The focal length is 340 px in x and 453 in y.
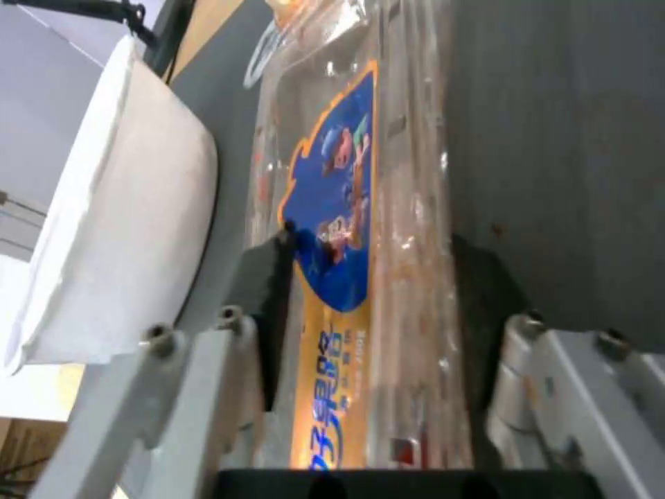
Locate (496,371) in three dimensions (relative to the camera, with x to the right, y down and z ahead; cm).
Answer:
(4.5, 2.5, 9.4)

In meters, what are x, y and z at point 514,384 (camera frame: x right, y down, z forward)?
(0.047, 0.026, 0.087)

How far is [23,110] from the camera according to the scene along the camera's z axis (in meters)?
0.836

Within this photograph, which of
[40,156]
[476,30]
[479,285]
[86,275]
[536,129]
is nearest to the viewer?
[479,285]

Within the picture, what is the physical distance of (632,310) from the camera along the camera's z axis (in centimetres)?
9.6

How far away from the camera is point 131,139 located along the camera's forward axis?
0.228 m

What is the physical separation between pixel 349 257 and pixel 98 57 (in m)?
1.178

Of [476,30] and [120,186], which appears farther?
[120,186]

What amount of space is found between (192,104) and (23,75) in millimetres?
790

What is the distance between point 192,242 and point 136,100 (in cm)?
8.5

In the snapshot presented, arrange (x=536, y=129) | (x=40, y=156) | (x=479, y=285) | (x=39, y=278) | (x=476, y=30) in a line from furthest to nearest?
(x=40, y=156)
(x=39, y=278)
(x=476, y=30)
(x=536, y=129)
(x=479, y=285)

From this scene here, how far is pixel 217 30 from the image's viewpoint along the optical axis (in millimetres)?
425

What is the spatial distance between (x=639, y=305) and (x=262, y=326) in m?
0.108

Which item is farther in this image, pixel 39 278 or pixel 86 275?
pixel 39 278

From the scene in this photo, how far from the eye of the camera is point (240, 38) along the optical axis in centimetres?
35.6

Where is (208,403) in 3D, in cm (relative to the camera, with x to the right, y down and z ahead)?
(-2.5, 2.3, 6.6)

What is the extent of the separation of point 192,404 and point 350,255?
0.086m

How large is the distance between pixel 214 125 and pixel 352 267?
0.845 feet

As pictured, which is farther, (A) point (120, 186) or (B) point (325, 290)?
(A) point (120, 186)

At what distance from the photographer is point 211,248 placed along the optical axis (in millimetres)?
276

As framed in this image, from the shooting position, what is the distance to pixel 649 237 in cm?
9.8

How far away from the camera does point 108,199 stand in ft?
0.701

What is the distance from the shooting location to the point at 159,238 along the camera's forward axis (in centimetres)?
24.5
